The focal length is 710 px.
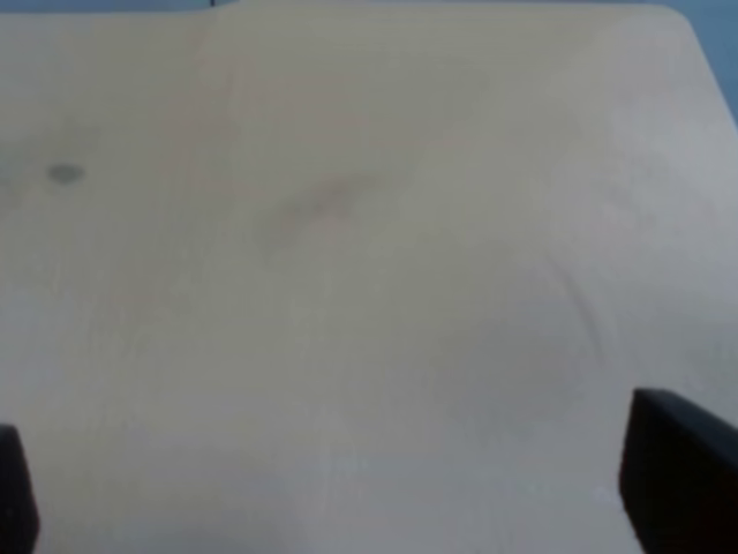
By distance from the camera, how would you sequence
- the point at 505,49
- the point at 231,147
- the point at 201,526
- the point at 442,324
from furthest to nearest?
1. the point at 505,49
2. the point at 231,147
3. the point at 442,324
4. the point at 201,526

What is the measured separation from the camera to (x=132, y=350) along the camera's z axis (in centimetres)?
41.2

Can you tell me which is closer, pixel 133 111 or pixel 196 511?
pixel 196 511

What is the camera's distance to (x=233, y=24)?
590mm

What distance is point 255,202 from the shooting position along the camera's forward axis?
0.480 m

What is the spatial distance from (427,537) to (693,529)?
274 mm

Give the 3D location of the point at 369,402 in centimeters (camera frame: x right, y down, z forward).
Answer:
(-0.4, 6.2, 39.8)

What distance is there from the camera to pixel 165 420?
387 mm

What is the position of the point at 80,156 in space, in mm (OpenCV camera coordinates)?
(-207, -95, 499)

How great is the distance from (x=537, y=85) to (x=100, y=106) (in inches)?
13.11

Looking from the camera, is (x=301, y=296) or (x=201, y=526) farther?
(x=301, y=296)

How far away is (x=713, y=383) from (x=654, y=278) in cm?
7.6

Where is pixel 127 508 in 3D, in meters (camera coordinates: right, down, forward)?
(-0.125, 0.109, 0.359)

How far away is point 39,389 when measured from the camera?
0.396 meters

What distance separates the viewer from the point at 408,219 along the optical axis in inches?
18.75

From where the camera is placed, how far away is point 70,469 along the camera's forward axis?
370 millimetres

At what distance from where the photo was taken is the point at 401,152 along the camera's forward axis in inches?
20.16

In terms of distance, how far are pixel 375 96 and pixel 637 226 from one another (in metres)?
0.216

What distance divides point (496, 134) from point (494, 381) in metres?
0.207

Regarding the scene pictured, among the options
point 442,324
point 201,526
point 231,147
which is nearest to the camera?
point 201,526

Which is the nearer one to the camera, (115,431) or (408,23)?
(115,431)

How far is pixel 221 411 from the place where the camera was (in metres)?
0.391

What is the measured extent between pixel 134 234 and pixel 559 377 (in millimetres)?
281
